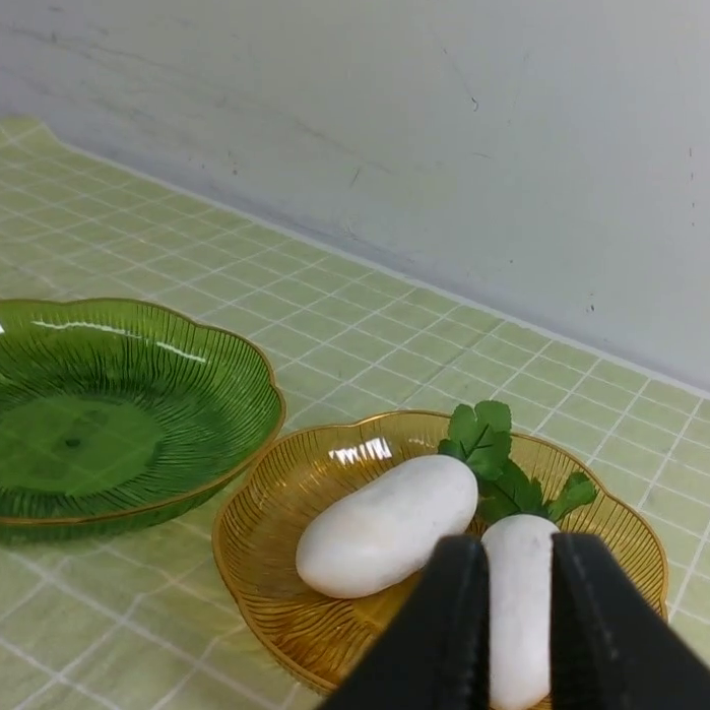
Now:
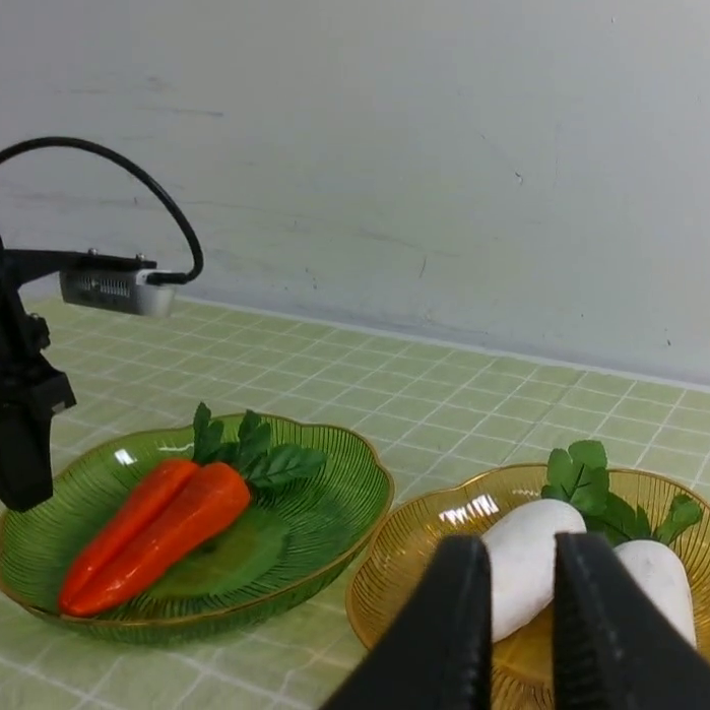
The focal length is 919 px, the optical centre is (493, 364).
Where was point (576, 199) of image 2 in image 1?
[529, 141]
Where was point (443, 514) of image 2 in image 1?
[333, 451]
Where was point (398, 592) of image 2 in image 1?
[271, 527]
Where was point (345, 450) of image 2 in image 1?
[240, 361]
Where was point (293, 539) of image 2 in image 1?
[166, 447]
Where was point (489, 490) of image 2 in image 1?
[385, 433]
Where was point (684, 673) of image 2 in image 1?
on the gripper
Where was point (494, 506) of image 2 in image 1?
[387, 451]
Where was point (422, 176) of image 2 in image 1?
[372, 80]
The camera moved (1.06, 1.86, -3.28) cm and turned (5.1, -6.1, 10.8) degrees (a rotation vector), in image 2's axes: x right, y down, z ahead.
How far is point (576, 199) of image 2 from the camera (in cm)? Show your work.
In image 1: (529, 141)
Lens distortion: small
Without the rotation = (529, 141) rotated by (-5.1, 6.1, -10.8) degrees = (591, 212)
Disparity in x = 591 - 576 = 15 px
Pixels from centre = 591 - 493 = 98 px
Depth = (focal length * move right - pixels from centre * move ahead) / disparity = (919 * 1.06 - 98 * (-3.28)) / 15 = (974.14 - (-321.44)) / 15 = 1295.58 / 15 = 86.4 cm
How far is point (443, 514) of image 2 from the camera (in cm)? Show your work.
In image 1: (333, 451)
Lens distortion: small
Without the rotation = (333, 451) rotated by (-5.1, 6.1, -10.8) degrees = (457, 552)
Disparity in y = 552 - 514 = 38 px
Pixels from centre = 552 - 364 = 188 px
Depth = (focal length * move down - pixels from centre * move ahead) / disparity = (919 * 1.86 - 188 * (-3.28)) / 38 = (1709.34 - (-616.64)) / 38 = 2325.98 / 38 = 61.2 cm
